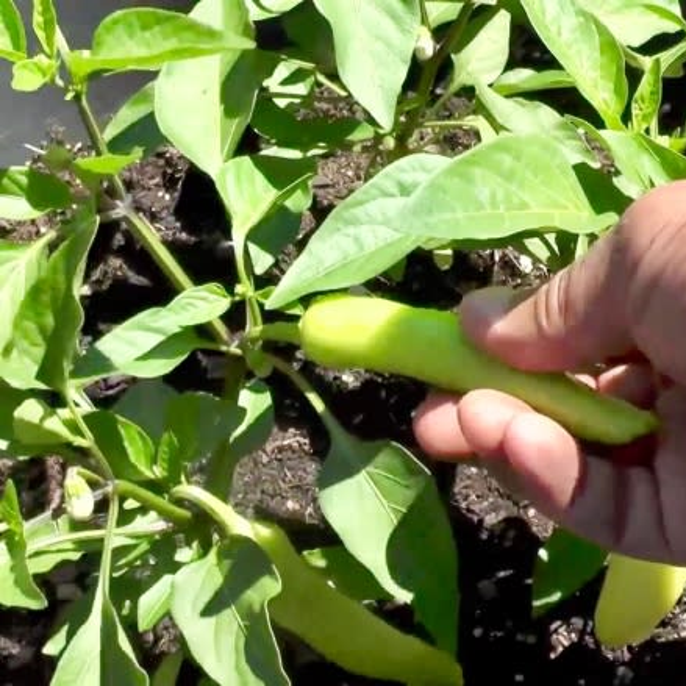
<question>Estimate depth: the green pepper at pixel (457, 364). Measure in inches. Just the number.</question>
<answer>18.1</answer>
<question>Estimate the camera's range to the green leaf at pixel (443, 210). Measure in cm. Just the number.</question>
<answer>40.8</answer>
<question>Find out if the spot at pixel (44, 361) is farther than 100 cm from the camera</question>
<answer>no</answer>
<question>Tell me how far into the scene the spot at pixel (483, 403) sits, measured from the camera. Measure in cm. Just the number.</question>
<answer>44.9</answer>
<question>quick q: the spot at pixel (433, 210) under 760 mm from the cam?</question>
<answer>yes</answer>
